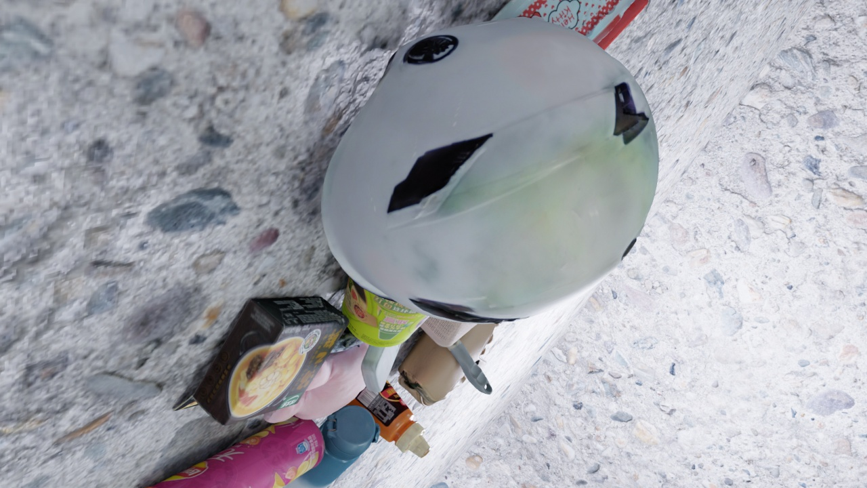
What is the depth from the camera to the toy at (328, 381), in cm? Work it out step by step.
Edges: (276, 422), (364, 343)
Real size across the line of sight ≈ 13.2 cm
Apparent size = sqrt((364 - 276)^2 + (422 - 343)^2) = 118 px
Focal length ≈ 620 px
Depth = focal length * real size / apparent size = 620 * 13.2 / 118 = 69.4 cm
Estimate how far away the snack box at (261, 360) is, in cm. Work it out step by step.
Edges: (310, 296), (222, 424)
Real size across the line of sight ≈ 14.1 cm
Apparent size = sqrt((310 - 222)^2 + (424 - 296)^2) = 155 px
Depth = focal length * real size / apparent size = 620 * 14.1 / 155 = 56.4 cm
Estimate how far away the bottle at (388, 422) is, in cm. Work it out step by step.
Edges: (363, 389), (429, 451)
Real size across the line of sight ≈ 11.7 cm
Apparent size = sqrt((429 - 363)^2 + (451 - 389)^2) = 91 px
Depth = focal length * real size / apparent size = 620 * 11.7 / 91 = 79.7 cm
